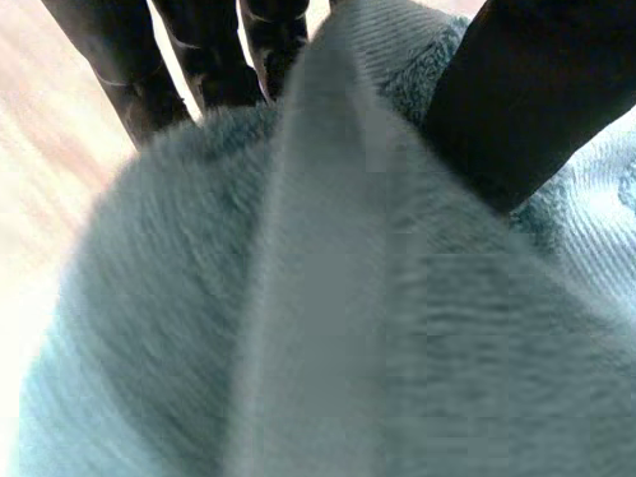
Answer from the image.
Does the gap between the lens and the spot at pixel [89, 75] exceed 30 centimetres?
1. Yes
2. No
1.
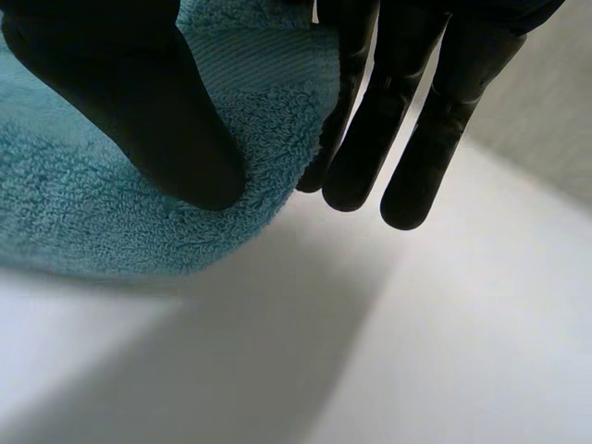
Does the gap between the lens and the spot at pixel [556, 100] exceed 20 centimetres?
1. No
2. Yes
2.
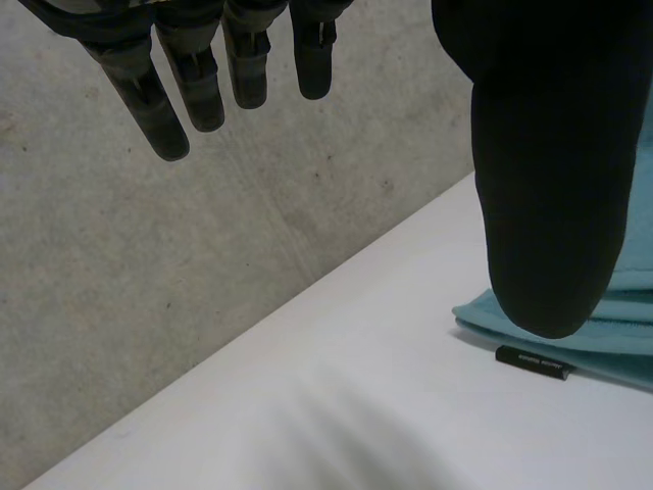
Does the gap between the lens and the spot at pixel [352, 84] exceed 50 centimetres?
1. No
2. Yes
2.
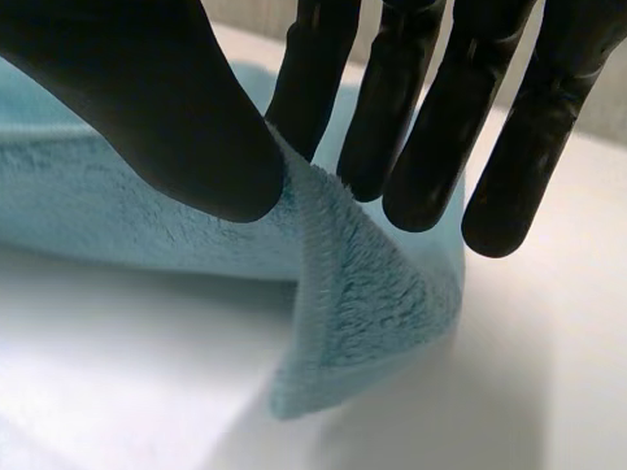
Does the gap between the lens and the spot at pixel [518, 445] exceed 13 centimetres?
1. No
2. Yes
2.
